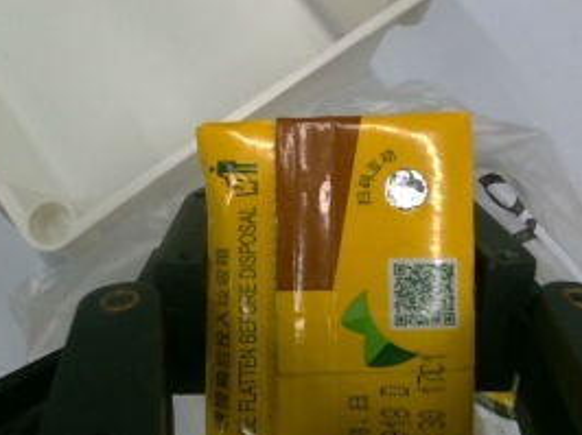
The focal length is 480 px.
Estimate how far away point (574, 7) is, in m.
0.278
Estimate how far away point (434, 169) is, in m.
0.076
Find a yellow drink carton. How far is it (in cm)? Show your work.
Location: (338, 291)
Opposite edges: (206, 296), (475, 289)
Apparent span = √((475 - 206)² + (296 - 289)²) = 269 px
True span ≈ 4.3 cm
Distance from the camera = focal length × true span / apparent span = 480 × 4.3 / 269 = 7.7 cm
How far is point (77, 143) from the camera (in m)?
0.257
